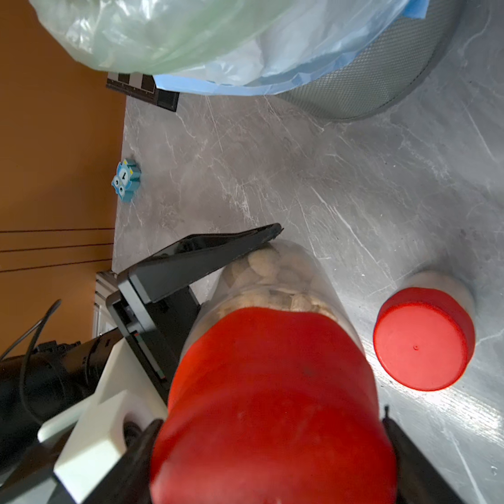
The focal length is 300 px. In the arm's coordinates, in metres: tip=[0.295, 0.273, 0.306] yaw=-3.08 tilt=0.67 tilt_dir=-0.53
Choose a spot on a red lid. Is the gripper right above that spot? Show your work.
Red lid: pixel (424, 326)
Spot straight below the gripper: (275, 435)
Offset right in the image ≈ 0.022 m
Offset up in the image ≈ -0.005 m, after correcting for the viewing angle (in raw pixels, the point is above the landing spot)
Image right, in the arm's axes = (cos(yaw), sin(yaw)) = (cos(-3.08), sin(-3.08)) = (-0.998, -0.062)
Image up, in the arm's axes = (-sin(yaw), cos(yaw)) = (0.062, -0.998)
Move = offset right × image right + offset up × image up = 0.022 × (-0.998, -0.062) + (-0.005) × (0.062, -0.998) = (-0.022, 0.004) m
New position = tip + move = (0.295, 0.273) + (-0.022, 0.004) = (0.273, 0.277) m
Distance to move = √((-0.022)² + 0.004²) = 0.022 m
Lined up (within 0.02 m)? 0.022 ≥ 0.02, so no
